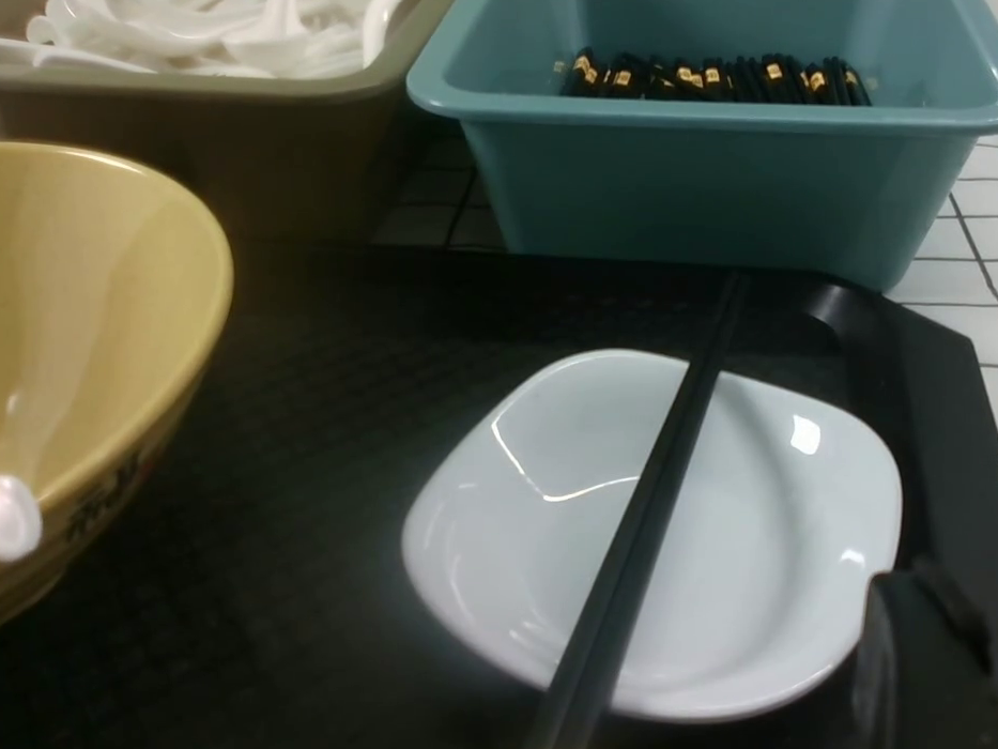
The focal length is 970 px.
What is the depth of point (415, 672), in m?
0.267
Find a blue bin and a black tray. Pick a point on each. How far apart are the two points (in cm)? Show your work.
Blue bin: pixel (726, 188), depth: about 37.6 cm
Black tray: pixel (309, 468), depth: about 33.0 cm
Offset across the image: about 17.9 cm
Depth offset = 37.6 - 33.0 = 4.6 cm
Total distance = sqrt(offset across the image^2 + depth offset^2) = sqrt(17.9^2 + 4.6^2) = 18.5 cm
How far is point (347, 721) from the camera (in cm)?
25.6
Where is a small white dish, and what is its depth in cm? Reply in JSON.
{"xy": [780, 543], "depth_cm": 29.6}
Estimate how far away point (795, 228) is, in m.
0.393
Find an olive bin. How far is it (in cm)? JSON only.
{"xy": [203, 136], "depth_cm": 37.8}
